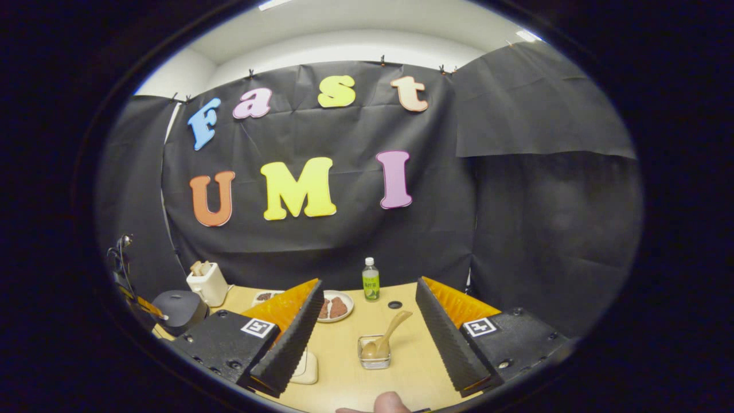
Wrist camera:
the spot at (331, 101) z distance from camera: 80cm
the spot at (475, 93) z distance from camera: 71cm
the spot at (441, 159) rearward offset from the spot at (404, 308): 32cm
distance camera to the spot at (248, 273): 76cm
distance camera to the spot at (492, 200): 78cm
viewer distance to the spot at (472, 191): 91cm
